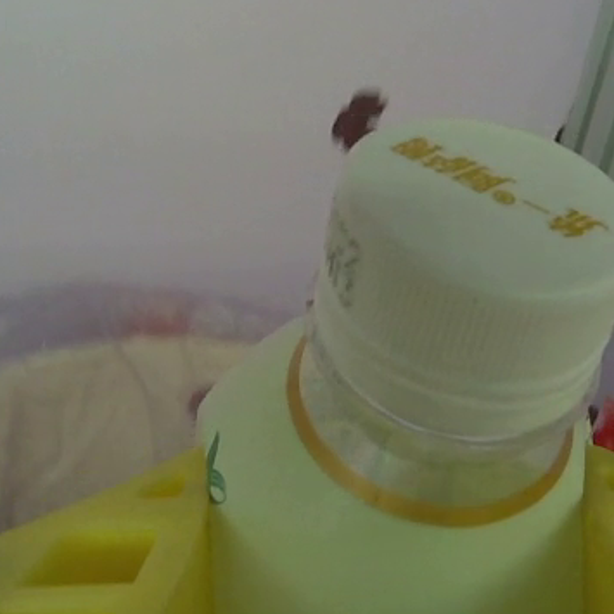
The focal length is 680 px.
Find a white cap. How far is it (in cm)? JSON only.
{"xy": [476, 277], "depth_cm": 5.7}
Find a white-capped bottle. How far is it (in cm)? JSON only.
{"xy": [396, 440], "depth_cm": 6.7}
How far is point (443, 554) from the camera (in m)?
0.07
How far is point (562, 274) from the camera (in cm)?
5.8
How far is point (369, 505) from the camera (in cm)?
6.9
